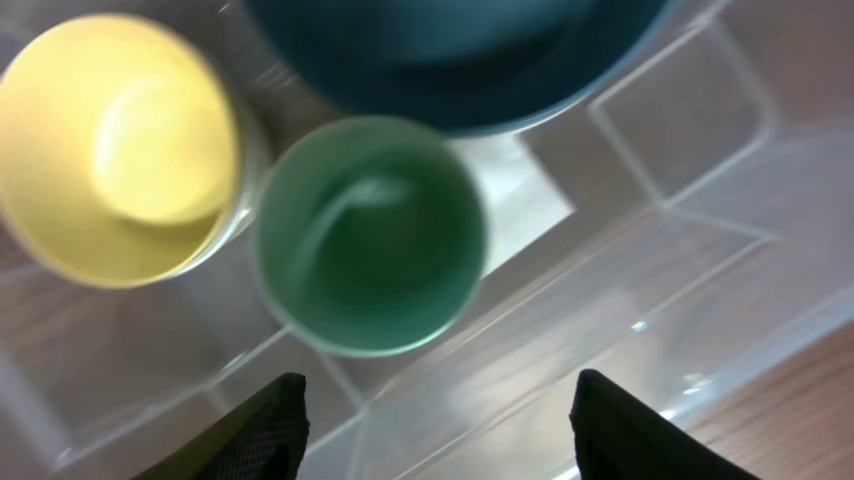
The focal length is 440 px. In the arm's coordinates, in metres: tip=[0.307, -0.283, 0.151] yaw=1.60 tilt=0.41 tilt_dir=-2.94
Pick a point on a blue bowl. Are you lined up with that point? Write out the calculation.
Blue bowl: pixel (470, 66)
Going straight down, the gripper lands at: (437, 335)
Offset right in the picture ≈ 0.010 m
Offset up in the picture ≈ 0.111 m
Picture right, in the arm's axes = (cos(yaw), sin(yaw)) = (cos(1.60), sin(1.60)) = (-0.029, 1.000)
Picture up, in the arm's axes = (-sin(yaw), cos(yaw)) = (-1.000, -0.029)
Move = offset right × picture right + offset up × picture up = 0.010 × (-0.029, 1.000) + 0.111 × (-1.000, -0.029) = (-0.111, 0.007) m
Goal = tip + move = (0.307, -0.283) + (-0.111, 0.007) = (0.196, -0.276) m
Distance to move = √((-0.111)² + 0.007²) = 0.111 m
Lined up (within 0.02 m)? 0.111 ≥ 0.02, so no
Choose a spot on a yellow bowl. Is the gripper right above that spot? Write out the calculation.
Yellow bowl: pixel (120, 135)
Going straight down, the gripper lands at: (437, 335)
Offset right in the picture ≈ -0.182 m
Offset up in the picture ≈ 0.083 m
Picture right, in the arm's axes = (cos(yaw), sin(yaw)) = (cos(1.60), sin(1.60)) = (-0.029, 1.000)
Picture up, in the arm's axes = (-sin(yaw), cos(yaw)) = (-1.000, -0.029)
Move = offset right × picture right + offset up × picture up = -0.182 × (-0.029, 1.000) + 0.083 × (-1.000, -0.029) = (-0.078, -0.184) m
Goal = tip + move = (0.307, -0.283) + (-0.078, -0.184) = (0.229, -0.467) m
Distance to move = √((-0.078)² + (-0.184)²) = 0.200 m
Lined up (within 0.02 m)? 0.200 ≥ 0.02, so no
